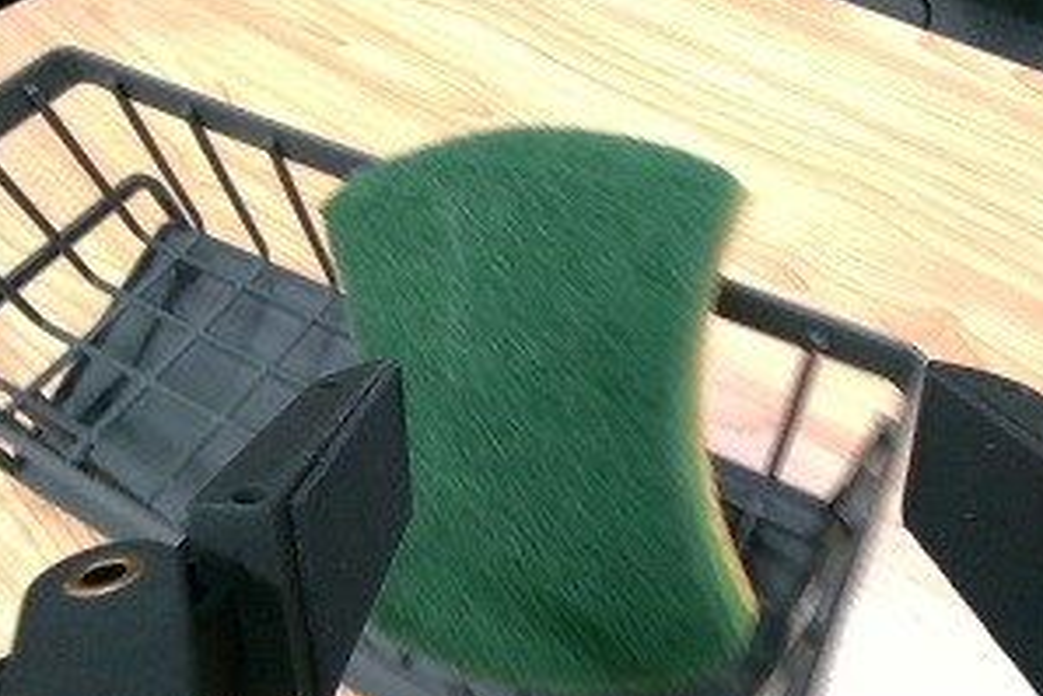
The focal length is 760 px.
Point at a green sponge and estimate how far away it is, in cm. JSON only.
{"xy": [530, 239], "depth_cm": 12.7}
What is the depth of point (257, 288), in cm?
22.9
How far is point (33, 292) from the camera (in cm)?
29.3
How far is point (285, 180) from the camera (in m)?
0.190
